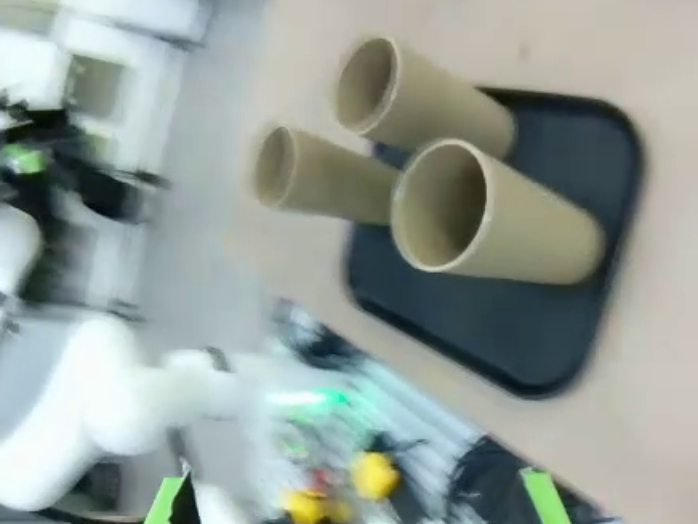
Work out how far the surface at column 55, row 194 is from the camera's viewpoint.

368.9 centimeters.

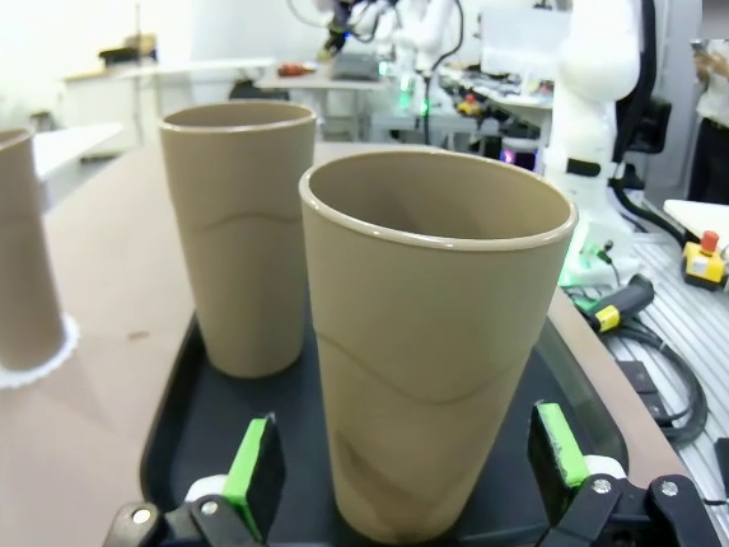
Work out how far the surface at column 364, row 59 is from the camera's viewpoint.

200.6 centimeters.

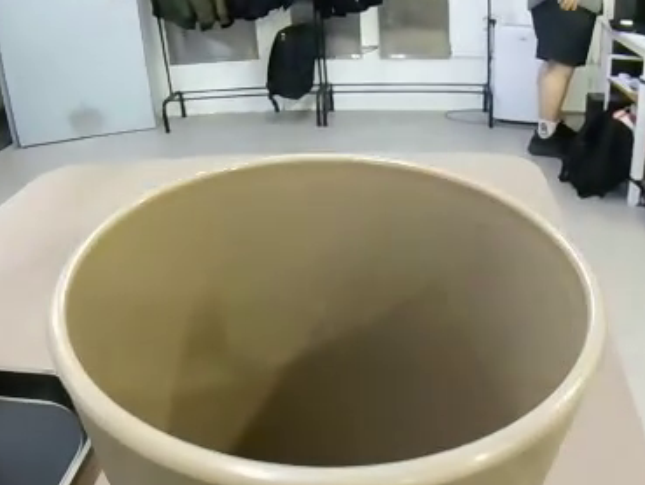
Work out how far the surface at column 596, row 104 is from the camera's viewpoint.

286.7 centimeters.

